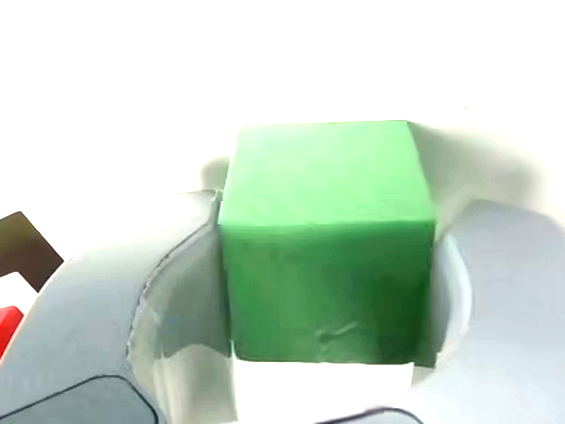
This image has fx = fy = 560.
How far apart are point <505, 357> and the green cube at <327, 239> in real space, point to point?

~0.038 m

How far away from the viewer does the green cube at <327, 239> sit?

~0.101 m

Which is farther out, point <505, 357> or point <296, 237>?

Point <296, 237>

